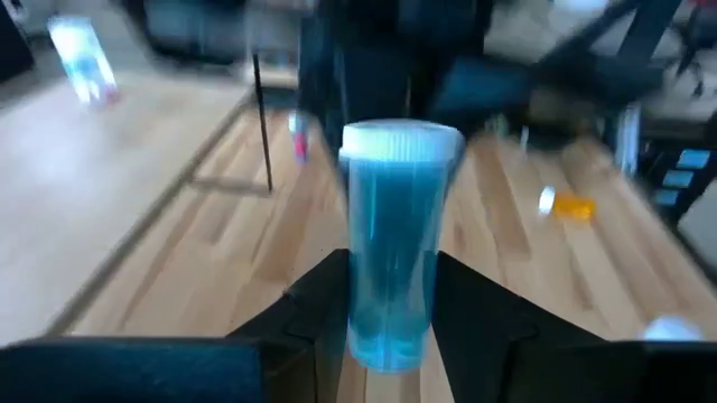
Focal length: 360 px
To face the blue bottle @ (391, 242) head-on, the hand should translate 3 mm left and 16 mm up.
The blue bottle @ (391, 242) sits 89 mm from the camera.
